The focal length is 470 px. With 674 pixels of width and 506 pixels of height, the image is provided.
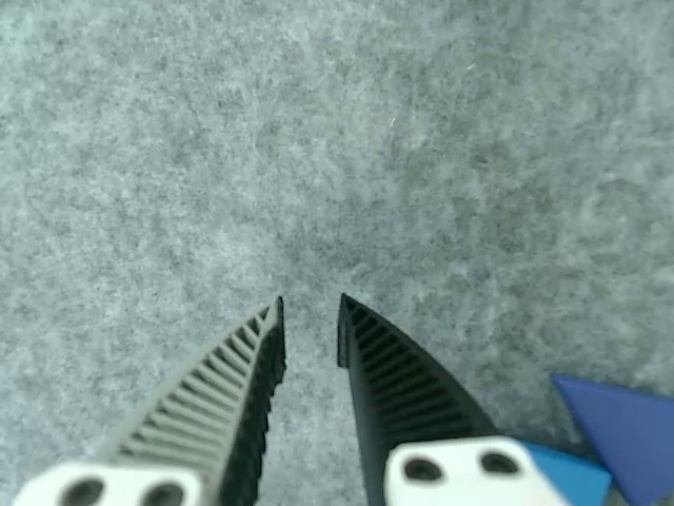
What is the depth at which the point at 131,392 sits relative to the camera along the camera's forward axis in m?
0.15

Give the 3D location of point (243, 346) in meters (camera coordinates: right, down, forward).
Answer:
(-0.020, 0.020, 0.106)

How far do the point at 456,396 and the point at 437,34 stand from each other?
3.96 inches

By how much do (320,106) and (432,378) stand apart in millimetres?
84

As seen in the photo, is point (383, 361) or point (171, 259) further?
point (171, 259)

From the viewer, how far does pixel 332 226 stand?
141mm

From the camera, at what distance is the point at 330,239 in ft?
0.47

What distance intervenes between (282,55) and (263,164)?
32 mm

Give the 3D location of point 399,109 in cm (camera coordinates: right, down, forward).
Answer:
(1.9, -4.2, 13.8)

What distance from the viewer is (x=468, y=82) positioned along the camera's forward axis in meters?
0.14

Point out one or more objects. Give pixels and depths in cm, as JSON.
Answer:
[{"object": "dark blue triangle", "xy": [627, 427], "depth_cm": 13.2}]

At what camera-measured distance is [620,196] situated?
5.35 inches

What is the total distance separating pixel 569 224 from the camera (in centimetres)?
13.7

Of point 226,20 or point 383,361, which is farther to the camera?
point 226,20

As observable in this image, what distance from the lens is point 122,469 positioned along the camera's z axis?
0.237ft

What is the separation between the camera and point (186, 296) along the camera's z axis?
0.15 m

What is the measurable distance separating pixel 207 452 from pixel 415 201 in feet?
0.29
